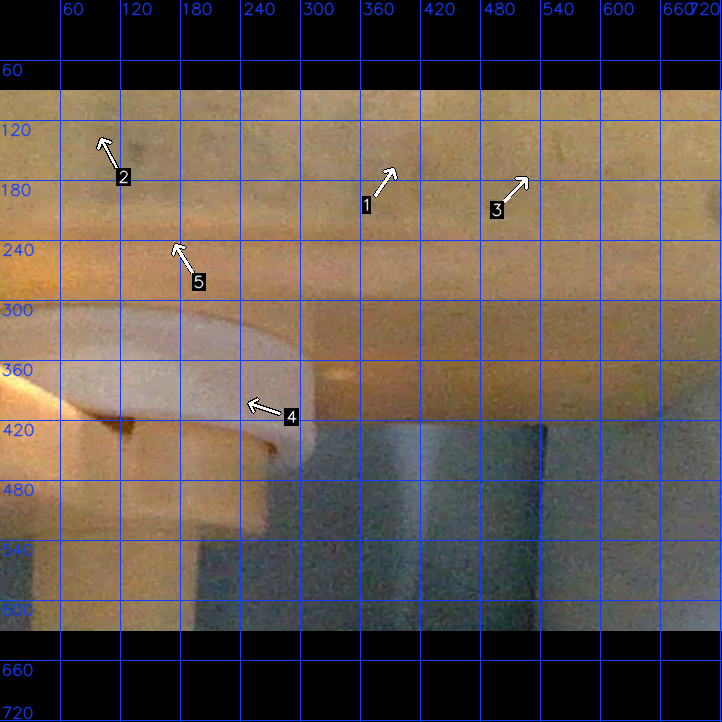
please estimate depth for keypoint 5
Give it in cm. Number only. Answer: 6.3
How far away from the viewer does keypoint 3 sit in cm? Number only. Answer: 6.6
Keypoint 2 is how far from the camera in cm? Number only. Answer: 6.4
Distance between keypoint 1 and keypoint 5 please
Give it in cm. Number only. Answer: 1.7
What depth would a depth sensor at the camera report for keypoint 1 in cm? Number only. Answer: 6.5
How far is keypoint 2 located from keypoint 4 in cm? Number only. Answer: 2.3
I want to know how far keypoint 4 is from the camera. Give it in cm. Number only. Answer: 7.0
